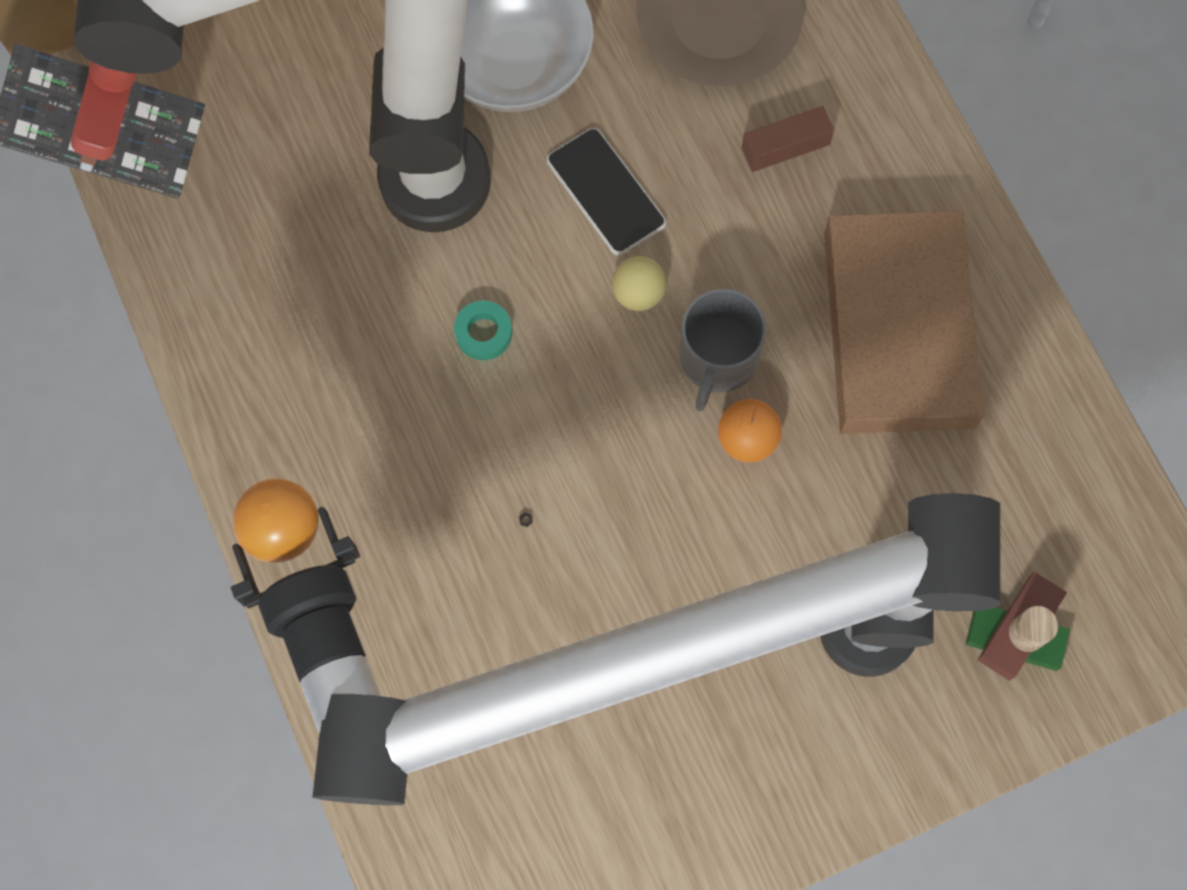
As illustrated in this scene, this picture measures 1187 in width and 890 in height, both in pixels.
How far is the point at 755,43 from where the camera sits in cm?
185.8

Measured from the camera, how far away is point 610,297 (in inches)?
70.12

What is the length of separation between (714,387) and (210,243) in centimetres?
56.4

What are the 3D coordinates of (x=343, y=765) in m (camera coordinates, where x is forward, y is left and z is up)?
(1.302, 0.193, -0.249)

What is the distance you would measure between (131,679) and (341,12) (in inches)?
47.93

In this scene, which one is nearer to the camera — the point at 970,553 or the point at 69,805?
the point at 970,553

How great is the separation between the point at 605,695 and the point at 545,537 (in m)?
0.410

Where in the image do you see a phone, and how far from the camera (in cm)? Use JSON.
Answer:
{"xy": [606, 191], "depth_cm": 180.6}

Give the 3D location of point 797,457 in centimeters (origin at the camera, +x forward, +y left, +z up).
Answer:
(172.9, -21.0, -1.3)

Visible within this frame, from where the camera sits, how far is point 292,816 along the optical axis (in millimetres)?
2568

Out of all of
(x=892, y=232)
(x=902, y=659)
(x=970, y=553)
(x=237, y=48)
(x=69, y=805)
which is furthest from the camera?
(x=69, y=805)

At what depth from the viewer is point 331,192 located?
1820 millimetres

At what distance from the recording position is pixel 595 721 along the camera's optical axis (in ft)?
5.435

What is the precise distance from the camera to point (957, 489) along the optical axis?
5.632 ft

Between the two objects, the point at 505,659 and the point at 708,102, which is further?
the point at 708,102

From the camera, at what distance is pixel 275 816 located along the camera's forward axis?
2568 mm

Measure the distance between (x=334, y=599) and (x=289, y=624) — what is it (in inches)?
1.63

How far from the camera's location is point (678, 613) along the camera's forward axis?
4.353 feet
